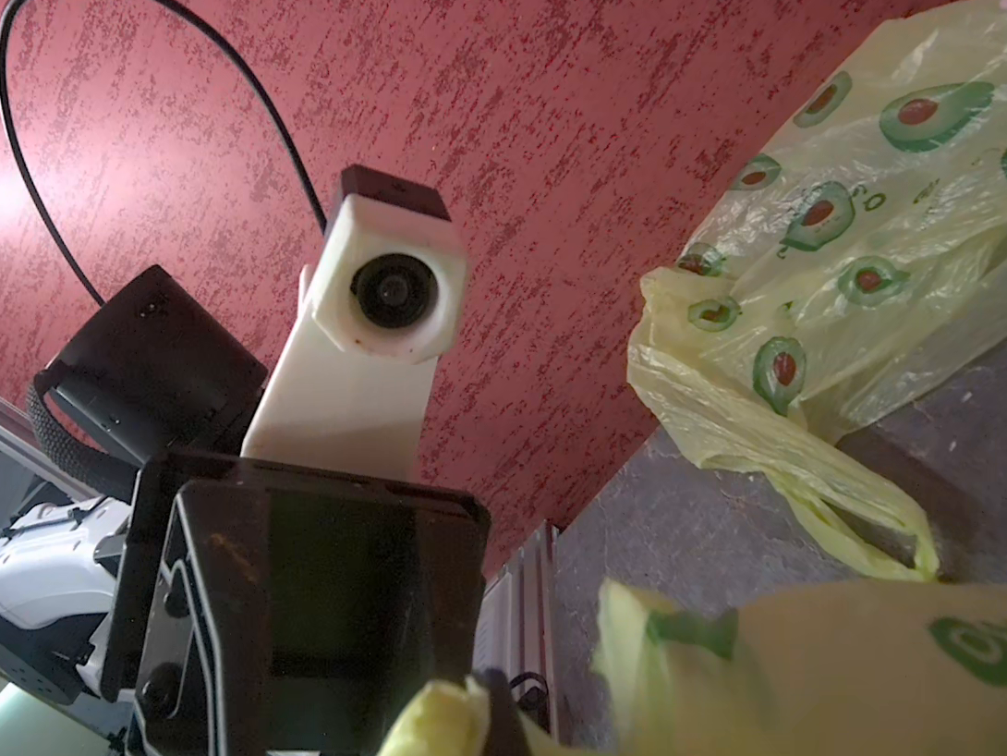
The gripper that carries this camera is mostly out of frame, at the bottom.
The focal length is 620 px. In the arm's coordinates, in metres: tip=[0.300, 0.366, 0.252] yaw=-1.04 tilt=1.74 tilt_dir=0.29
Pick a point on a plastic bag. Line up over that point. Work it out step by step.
Plastic bag: pixel (997, 141)
Where the gripper would land: below the image
Error right in the image ≈ 0.285 m
Error up in the image ≈ 0.292 m
Image right, in the arm's axes = (cos(yaw), sin(yaw)) = (cos(-1.04), sin(-1.04)) = (0.506, -0.862)
Image up, in the arm's axes = (-sin(yaw), cos(yaw)) = (0.862, 0.506)
Move = error right × image right + error up × image up = 0.285 × (0.506, -0.862) + 0.292 × (0.862, 0.506) = (0.396, -0.098) m
Goal = tip + move = (0.300, 0.366) + (0.396, -0.098) = (0.696, 0.268) m
Distance to move = √(0.396² + (-0.098)²) = 0.408 m
Lined up to begin with (within 0.02 m)? 0.408 ≥ 0.02, so no
